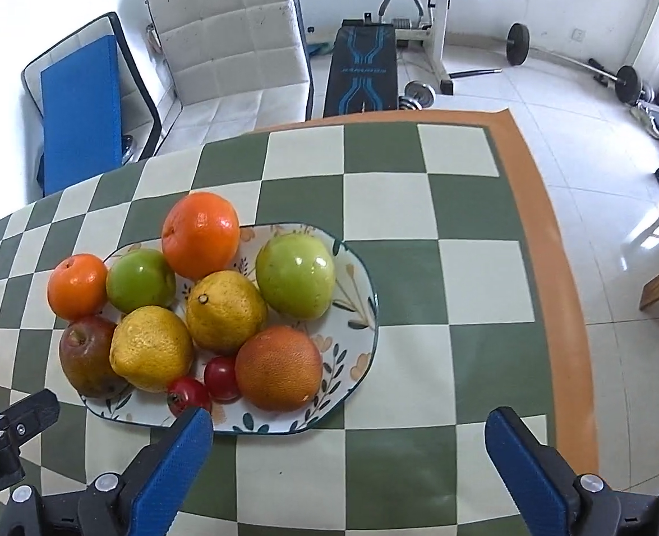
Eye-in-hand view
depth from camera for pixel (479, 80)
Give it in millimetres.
1547mm
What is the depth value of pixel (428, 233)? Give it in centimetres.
28.6cm
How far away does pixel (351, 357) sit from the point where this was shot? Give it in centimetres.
22.6cm
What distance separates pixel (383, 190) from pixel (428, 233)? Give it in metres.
0.059m
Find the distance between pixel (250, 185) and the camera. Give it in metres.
0.331m
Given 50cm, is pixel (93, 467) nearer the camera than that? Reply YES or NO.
YES
